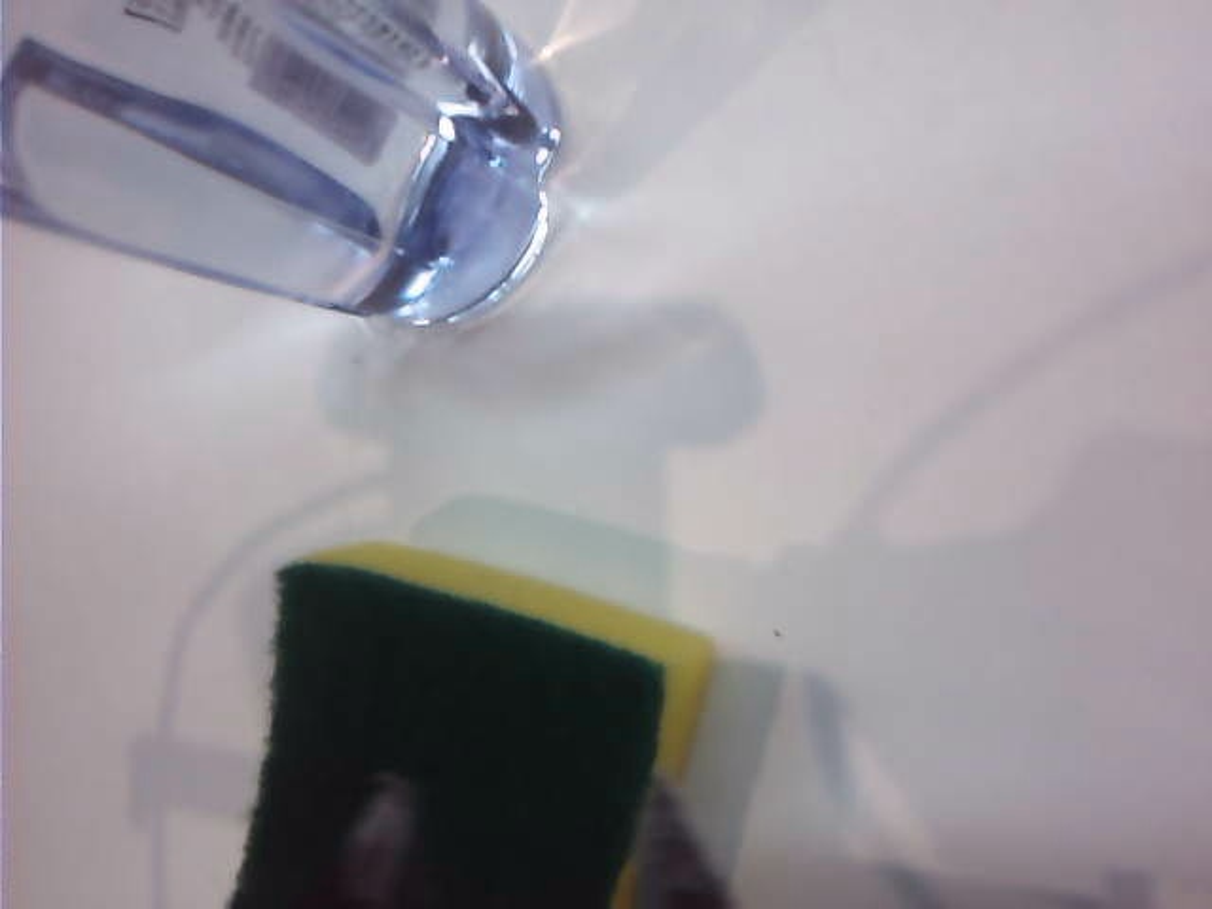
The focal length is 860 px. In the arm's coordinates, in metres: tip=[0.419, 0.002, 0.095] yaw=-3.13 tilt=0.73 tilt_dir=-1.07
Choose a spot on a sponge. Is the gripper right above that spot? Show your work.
Sponge: at (476, 741)
Going straight down, the gripper lands at: (643, 725)
Offset right in the picture ≈ -0.027 m
Offset up in the picture ≈ -0.005 m
Picture right, in the arm's axes = (cos(yaw), sin(yaw)) = (cos(-3.13), sin(-3.13)) = (-1.000, -0.012)
Picture up, in the arm's axes = (-sin(yaw), cos(yaw)) = (0.012, -1.000)
Move = offset right × picture right + offset up × picture up = -0.027 × (-1.000, -0.012) + (-0.005) × (0.012, -1.000) = (0.027, 0.005) m
New position = tip + move = (0.419, 0.002) + (0.027, 0.005) = (0.446, 0.007) m
Length of the move = √(0.027² + 0.005²) = 0.027 m
Lined up (within 0.02 m)? 0.027 ≥ 0.02, so no
